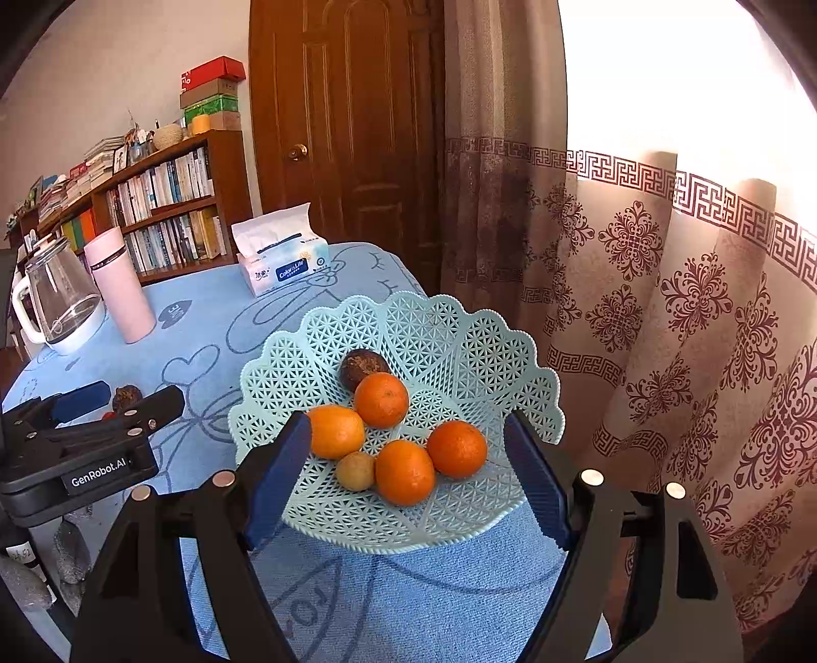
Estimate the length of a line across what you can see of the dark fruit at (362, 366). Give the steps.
Actual size ≈ 3.9 cm
Endpoints: (339, 379), (381, 356)
Size in the image = √((381 - 339)² + (379 - 356)²) = 48 px
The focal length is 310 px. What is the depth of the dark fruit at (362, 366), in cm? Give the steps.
Distance from the camera = focal length · actual size / size in the image = 310 · 3.9 / 48 = 25.2 cm
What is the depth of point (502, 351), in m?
0.24
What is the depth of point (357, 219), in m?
1.23
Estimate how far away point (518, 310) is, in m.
0.90
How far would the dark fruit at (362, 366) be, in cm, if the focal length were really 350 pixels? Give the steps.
Distance from the camera = focal length · actual size / size in the image = 350 · 3.9 / 48 = 28.4 cm
